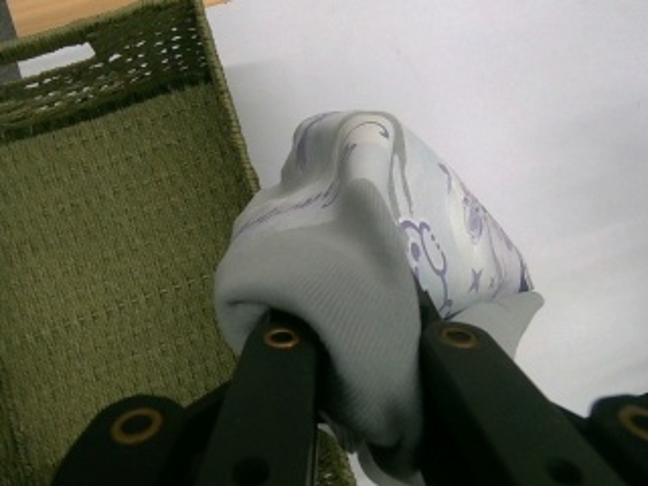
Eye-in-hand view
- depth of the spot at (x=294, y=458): 5.0 centimetres
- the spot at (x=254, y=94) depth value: 42.0 centimetres
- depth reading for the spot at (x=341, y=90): 43.2 centimetres
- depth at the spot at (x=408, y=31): 44.9 centimetres
